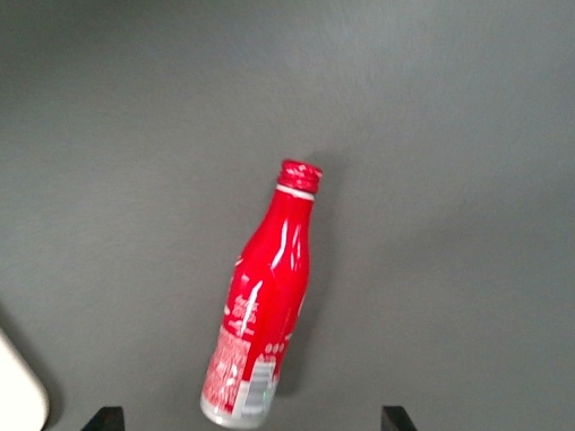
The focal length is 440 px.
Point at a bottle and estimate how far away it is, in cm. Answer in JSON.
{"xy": [268, 282], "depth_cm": 26.6}
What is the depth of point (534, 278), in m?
0.314
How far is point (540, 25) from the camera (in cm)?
28.3
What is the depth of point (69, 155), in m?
0.308
